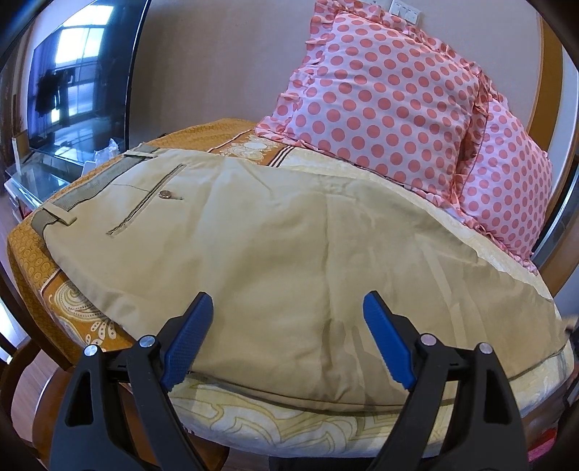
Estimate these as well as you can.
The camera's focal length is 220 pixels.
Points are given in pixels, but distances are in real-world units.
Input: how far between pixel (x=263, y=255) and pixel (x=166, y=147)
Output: ~27.4 centimetres
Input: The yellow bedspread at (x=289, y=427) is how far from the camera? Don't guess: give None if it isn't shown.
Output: ~8.1 centimetres
